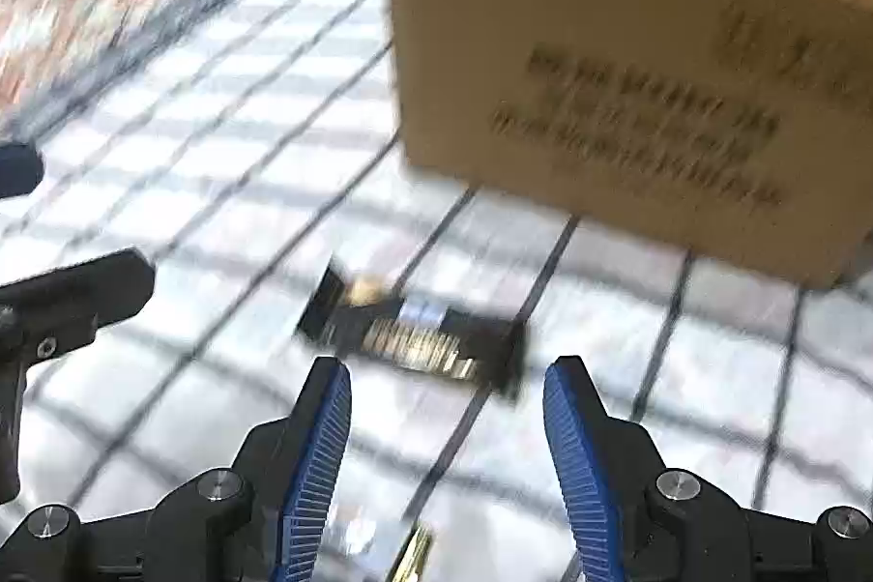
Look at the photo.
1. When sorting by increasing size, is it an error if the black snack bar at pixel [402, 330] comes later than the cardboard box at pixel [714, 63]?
Yes
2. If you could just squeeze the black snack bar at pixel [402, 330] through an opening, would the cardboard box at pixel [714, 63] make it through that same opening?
No
